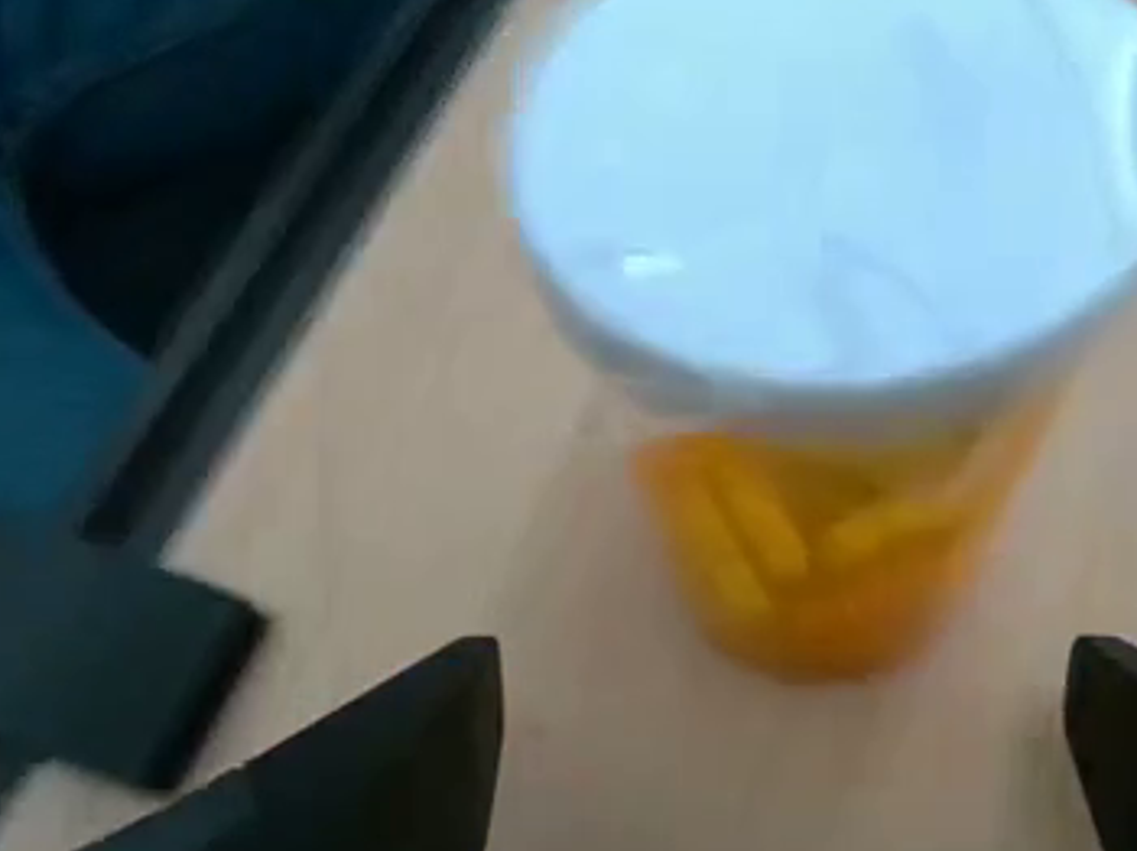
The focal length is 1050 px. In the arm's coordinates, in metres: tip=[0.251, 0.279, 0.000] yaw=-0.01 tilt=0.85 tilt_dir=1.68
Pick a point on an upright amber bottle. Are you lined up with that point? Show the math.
Upright amber bottle: at (839, 267)
Spot straight below the gripper: (781, 673)
Offset right in the picture ≈ 0.007 m
Offset up in the picture ≈ 0.009 m
Picture right, in the arm's axes = (cos(yaw), sin(yaw)) = (cos(-0.01), sin(-0.01)) = (1.000, -0.010)
Picture up, in the arm's axes = (-sin(yaw), cos(yaw)) = (0.010, 1.000)
Move = offset right × picture right + offset up × picture up = 0.007 × (1.000, -0.010) + 0.009 × (0.010, 1.000) = (0.007, 0.009) m
Target = tip + move = (0.251, 0.279) + (0.007, 0.009) = (0.258, 0.288) m
Distance to move = √(0.007² + 0.009²) = 0.011 m
Lined up (within 0.02 m)? 0.011 < 0.02, so yes
